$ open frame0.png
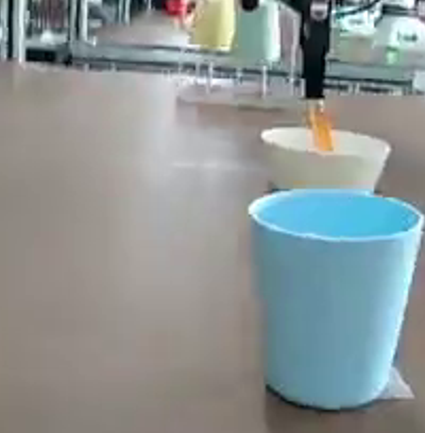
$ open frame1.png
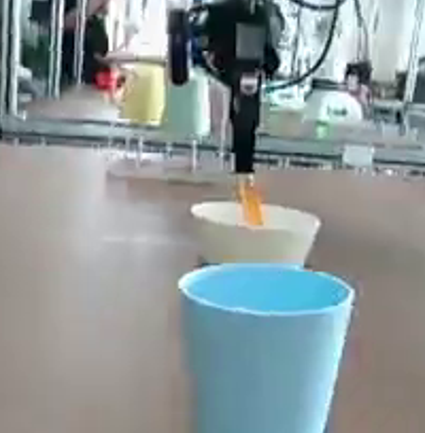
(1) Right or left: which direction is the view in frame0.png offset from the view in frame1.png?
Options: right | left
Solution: left
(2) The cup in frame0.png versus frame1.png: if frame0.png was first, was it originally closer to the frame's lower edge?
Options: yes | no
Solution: no
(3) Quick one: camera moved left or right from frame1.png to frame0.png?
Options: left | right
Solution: left
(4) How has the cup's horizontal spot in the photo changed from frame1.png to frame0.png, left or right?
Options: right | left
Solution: right
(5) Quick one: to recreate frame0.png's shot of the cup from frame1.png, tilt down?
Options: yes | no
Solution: yes
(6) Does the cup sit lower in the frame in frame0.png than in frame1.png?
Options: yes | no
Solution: no
